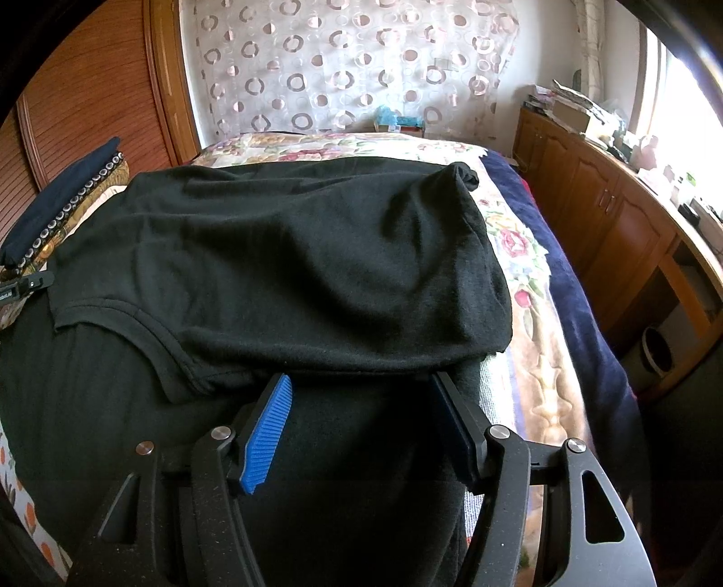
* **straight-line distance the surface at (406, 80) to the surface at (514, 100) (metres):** 0.73
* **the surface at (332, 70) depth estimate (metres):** 1.27
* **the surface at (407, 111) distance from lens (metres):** 1.46
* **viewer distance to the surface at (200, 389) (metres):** 0.13
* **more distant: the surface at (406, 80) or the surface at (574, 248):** surface at (406, 80)
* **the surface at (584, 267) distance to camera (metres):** 0.96
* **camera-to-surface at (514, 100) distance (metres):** 1.24
